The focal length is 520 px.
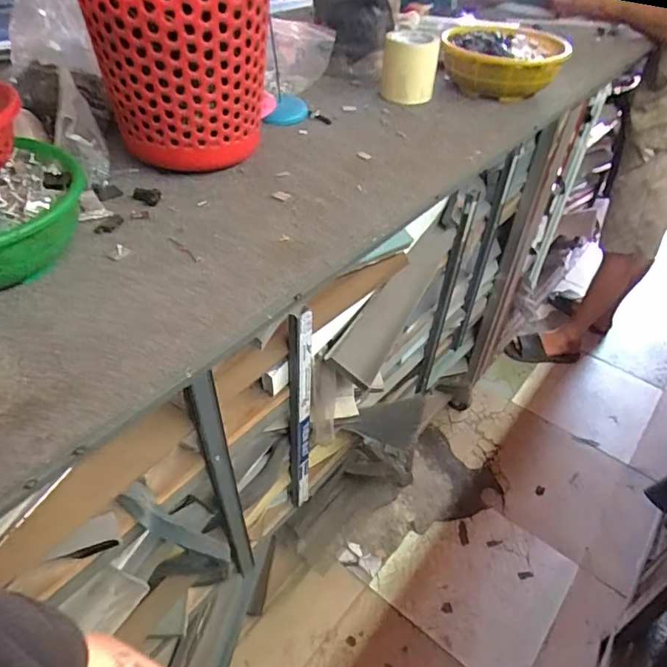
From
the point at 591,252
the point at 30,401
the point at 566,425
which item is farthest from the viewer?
the point at 591,252

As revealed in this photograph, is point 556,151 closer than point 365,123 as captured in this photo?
No

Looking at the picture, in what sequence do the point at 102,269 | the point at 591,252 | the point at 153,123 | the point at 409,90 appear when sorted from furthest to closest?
the point at 591,252
the point at 409,90
the point at 153,123
the point at 102,269

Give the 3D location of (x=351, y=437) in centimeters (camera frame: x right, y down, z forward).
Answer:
(3.4, 19.9, 98.1)

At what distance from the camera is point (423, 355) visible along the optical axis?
1.116 meters

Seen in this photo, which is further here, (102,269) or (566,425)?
(566,425)

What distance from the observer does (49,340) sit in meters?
0.458

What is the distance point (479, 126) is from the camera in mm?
859

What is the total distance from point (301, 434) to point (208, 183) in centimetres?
38.5

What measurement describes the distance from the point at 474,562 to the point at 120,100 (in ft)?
4.164

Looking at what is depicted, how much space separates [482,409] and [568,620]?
0.631 meters

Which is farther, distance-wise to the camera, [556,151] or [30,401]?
[556,151]

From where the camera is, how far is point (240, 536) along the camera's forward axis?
0.833 m

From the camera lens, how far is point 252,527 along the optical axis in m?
0.847

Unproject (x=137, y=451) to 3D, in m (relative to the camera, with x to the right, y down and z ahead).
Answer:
(-0.204, 0.123, 0.541)

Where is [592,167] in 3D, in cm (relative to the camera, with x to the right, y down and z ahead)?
(79.2, -50.6, 158.0)

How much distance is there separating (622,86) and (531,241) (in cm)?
55.6

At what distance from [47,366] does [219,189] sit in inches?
12.81

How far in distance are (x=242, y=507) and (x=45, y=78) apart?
26.28 inches

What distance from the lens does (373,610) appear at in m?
1.247

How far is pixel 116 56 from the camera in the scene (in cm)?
58.0

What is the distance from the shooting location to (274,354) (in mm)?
668

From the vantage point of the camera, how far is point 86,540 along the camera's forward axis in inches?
21.50
